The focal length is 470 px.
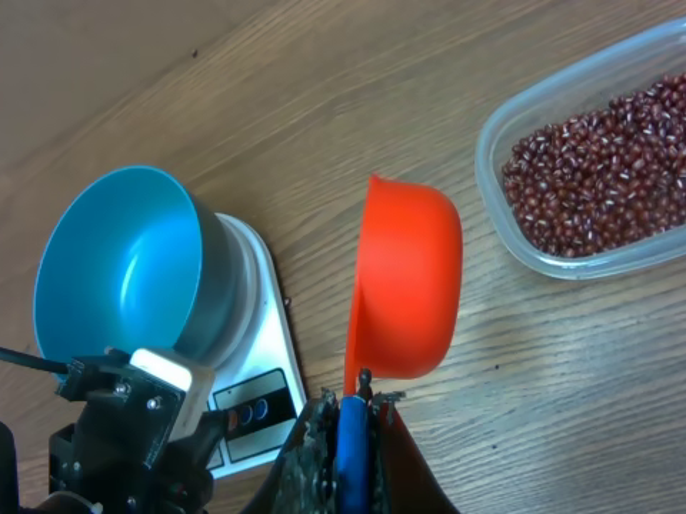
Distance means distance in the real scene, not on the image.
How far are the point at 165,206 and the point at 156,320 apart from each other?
0.097 m

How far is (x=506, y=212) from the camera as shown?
0.857ft

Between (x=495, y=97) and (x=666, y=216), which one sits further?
(x=495, y=97)

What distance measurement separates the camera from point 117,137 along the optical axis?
54.9 cm

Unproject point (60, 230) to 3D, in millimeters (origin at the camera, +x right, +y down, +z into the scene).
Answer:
(-224, -21, 377)

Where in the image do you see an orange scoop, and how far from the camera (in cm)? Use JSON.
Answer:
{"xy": [405, 287], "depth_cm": 10.0}

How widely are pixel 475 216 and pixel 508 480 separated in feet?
0.594

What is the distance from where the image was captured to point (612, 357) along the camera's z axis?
282 millimetres

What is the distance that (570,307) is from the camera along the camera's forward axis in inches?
11.78

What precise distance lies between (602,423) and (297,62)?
1.313ft

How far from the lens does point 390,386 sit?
0.341 m

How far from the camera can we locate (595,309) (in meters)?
0.293

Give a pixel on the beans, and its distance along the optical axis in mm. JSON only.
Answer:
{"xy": [640, 166], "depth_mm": 260}

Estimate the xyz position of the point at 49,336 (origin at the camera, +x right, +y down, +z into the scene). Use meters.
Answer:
(-0.226, 0.061, 0.366)

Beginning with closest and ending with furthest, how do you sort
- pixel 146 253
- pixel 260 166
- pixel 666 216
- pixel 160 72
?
1. pixel 666 216
2. pixel 146 253
3. pixel 260 166
4. pixel 160 72

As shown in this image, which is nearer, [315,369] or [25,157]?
[315,369]

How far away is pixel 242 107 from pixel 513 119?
0.292 metres

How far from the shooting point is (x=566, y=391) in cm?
28.9

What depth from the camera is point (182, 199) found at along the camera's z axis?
37.0 cm
